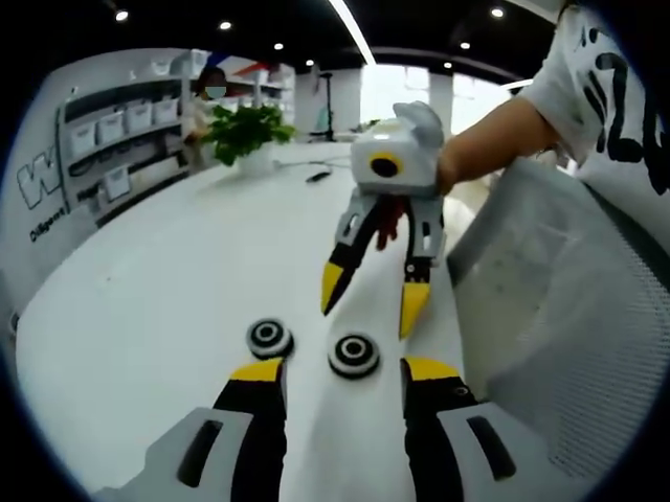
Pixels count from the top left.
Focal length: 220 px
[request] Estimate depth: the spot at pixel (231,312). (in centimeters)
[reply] 22.8 centimeters
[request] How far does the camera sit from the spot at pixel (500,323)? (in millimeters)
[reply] 192 millimeters
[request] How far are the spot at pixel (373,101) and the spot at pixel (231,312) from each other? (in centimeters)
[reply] 526.3 centimeters
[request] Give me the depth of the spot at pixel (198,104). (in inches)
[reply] 42.2 inches
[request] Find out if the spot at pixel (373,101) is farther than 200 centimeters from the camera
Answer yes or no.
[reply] yes
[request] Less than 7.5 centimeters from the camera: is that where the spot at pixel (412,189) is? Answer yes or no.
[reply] no
